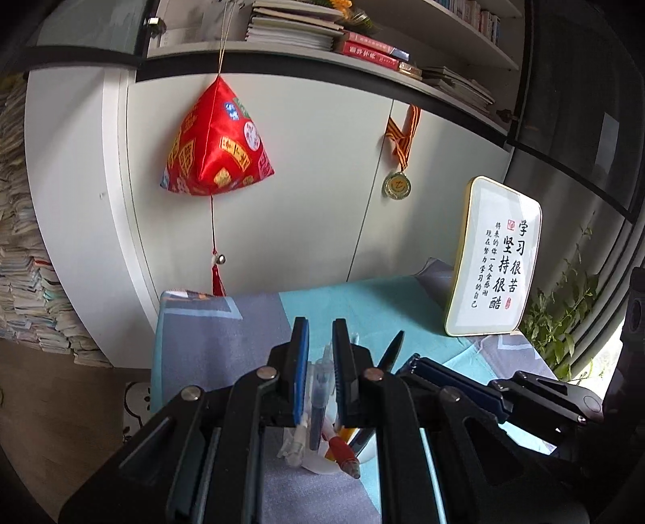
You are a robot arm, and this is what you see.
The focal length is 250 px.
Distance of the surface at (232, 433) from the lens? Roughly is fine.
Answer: 2 in
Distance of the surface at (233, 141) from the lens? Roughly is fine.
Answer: 11 in
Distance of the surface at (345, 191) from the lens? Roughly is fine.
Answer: 20 in
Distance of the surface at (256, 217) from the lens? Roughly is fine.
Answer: 19 in
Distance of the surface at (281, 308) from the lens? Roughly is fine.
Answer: 13 in
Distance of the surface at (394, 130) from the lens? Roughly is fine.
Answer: 18 in
